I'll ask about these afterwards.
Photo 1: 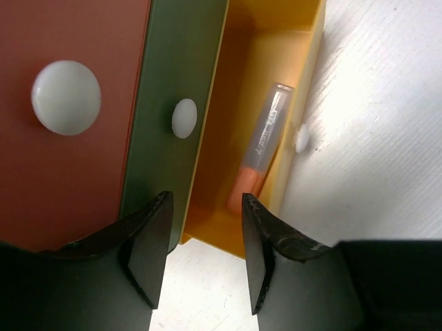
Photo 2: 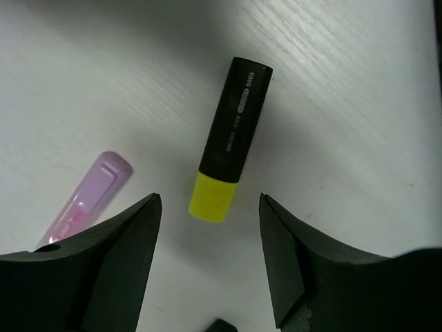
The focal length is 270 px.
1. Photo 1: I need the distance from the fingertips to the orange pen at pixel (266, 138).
9.7 centimeters.
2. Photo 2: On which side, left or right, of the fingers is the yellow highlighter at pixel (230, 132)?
Right.
